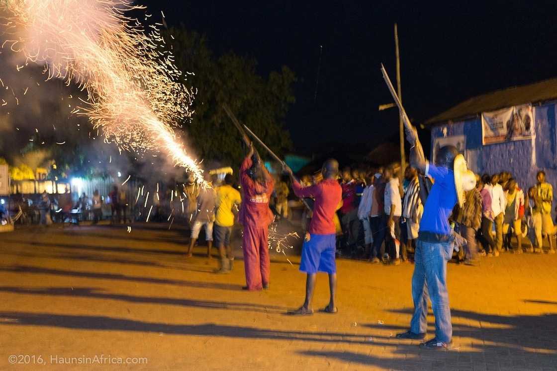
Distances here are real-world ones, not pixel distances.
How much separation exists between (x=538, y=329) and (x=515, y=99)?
16.4 m

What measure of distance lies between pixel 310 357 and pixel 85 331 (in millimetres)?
2509

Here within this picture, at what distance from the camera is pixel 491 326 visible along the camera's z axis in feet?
24.0

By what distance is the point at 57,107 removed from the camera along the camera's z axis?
19.9 metres

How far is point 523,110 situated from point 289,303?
48.7 ft

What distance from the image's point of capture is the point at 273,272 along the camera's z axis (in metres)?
11.8

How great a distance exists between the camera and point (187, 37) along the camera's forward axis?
20562 millimetres

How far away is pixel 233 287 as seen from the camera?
999 centimetres

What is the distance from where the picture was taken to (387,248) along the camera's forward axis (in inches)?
533

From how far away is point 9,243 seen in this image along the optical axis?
63.8 ft

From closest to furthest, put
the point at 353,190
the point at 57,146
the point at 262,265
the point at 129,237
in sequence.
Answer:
the point at 262,265 → the point at 353,190 → the point at 129,237 → the point at 57,146

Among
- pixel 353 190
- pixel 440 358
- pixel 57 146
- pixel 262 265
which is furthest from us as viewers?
pixel 57 146

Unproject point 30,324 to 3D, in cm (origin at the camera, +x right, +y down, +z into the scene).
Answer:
(-272, 153, 743)

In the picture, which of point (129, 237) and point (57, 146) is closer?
point (129, 237)

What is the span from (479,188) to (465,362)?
850 centimetres

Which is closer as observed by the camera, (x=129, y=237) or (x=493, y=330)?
(x=493, y=330)

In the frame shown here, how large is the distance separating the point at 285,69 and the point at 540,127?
833 cm

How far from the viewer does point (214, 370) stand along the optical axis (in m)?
5.56

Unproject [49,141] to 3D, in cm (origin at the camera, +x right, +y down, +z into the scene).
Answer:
(-782, -151, 2314)

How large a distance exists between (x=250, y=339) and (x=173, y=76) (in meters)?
15.2

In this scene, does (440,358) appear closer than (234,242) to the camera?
Yes

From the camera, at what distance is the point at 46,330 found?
23.3 ft

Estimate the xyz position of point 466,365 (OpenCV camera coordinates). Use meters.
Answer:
(1.59, 1.53, 5.74)
